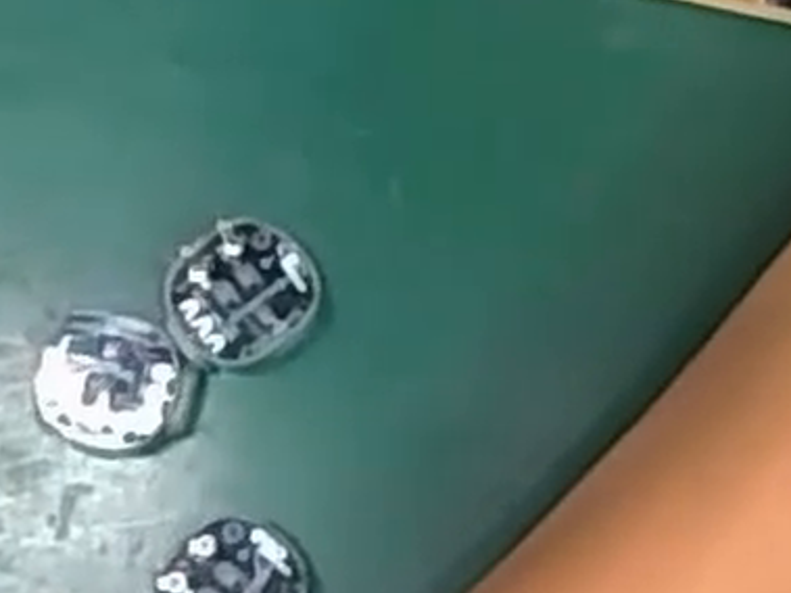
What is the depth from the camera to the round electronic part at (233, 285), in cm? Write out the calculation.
Opposite edges: (161, 293), (323, 293)
Actual size across the line of sight ≈ 3.0 cm
Size in the image = 323 − 161 = 162 px
Focal length ≈ 1670 px
Distance = focal length × actual size ÷ size in the image = 1670 × 3.0 ÷ 162 = 30.9 cm
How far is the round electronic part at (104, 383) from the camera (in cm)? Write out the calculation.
Opposite edges: (31, 381), (199, 381)
Actual size across the line of sight ≈ 3.1 cm
Size in the image = 199 − 31 = 168 px
Distance = focal length × actual size ÷ size in the image = 1670 × 3.1 ÷ 168 = 30.8 cm
